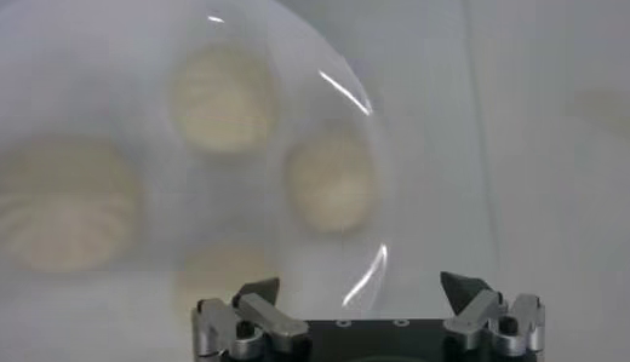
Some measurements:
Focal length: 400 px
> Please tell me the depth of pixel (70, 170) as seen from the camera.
26.6 centimeters
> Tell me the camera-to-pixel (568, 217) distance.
37.5 centimeters
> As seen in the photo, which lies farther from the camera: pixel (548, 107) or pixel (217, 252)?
pixel (548, 107)
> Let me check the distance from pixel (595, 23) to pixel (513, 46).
8.3 centimeters
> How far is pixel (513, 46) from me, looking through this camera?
41.8 centimeters
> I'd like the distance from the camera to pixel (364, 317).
35.5 centimeters
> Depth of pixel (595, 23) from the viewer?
34.7 centimeters
